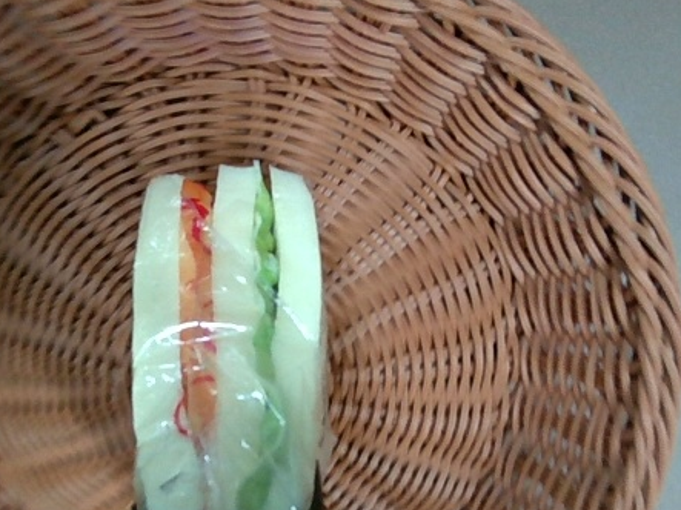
Distance between the point at column 457, row 202 and the sandwich seen at column 228, row 358 please
Use inches. Answer in a sentence. If it isn't there, say "can't see it". Answer: A string stretched from the point at column 457, row 202 to the sandwich seen at column 228, row 358 would measure 4.6 inches.
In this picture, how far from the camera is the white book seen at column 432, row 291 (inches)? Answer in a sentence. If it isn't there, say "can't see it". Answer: can't see it
